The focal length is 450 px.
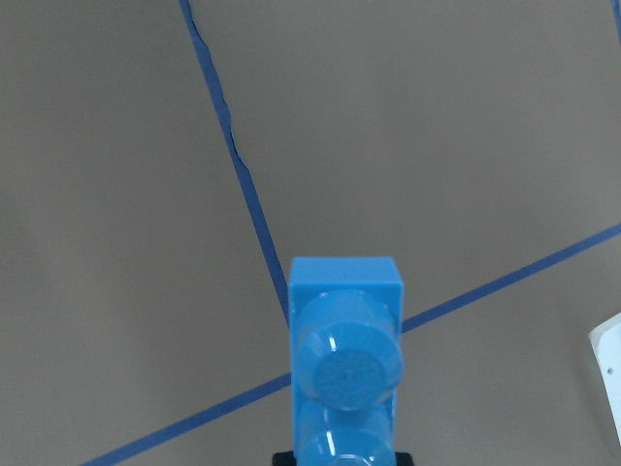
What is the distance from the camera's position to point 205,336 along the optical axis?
0.335 metres

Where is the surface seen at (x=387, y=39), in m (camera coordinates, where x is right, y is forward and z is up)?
(0.062, 0.367, 0.159)

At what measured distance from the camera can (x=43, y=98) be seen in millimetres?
297

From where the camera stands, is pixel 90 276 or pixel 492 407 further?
pixel 492 407

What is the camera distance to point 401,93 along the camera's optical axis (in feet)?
1.222

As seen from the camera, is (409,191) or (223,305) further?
(409,191)

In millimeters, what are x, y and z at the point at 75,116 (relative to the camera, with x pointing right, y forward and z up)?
(-158, 303, 80)

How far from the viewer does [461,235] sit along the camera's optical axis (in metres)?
0.395

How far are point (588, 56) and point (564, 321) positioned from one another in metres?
0.254

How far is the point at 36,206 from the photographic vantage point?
29.8 centimetres

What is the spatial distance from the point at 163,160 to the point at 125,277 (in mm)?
86

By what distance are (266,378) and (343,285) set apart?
23.8cm

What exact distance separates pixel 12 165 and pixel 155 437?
0.211m

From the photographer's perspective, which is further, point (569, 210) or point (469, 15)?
point (569, 210)

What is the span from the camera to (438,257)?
389mm

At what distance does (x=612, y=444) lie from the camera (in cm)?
45.7

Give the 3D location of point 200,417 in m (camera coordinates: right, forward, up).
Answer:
(-0.082, 0.335, -0.135)

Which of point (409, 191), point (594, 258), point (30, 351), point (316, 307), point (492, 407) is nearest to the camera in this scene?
point (316, 307)

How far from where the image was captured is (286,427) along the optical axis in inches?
13.96

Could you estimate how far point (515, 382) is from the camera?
0.418 m

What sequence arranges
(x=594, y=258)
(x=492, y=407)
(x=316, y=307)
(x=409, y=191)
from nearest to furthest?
(x=316, y=307) < (x=409, y=191) < (x=492, y=407) < (x=594, y=258)

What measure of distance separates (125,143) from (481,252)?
305mm

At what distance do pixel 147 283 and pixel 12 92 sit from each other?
15.2cm
